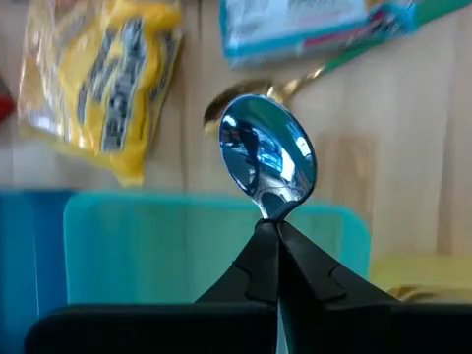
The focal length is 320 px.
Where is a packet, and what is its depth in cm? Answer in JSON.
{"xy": [102, 43], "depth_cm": 20.9}
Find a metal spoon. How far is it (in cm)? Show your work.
Position in the image: (266, 147)
Edges: (233, 178), (301, 127)
Apparent size = sqrt((301 - 233)^2 + (178 - 127)^2) = 85 px
Physical size ≈ 3.0 cm
Depth = focal length * physical size / apparent size = 320 * 3.0 / 85 = 11.3 cm
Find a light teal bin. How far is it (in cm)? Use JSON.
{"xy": [152, 245], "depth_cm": 26.4}
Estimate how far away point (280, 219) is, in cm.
10.7
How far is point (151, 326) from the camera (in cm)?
3.5
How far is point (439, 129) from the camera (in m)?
0.215
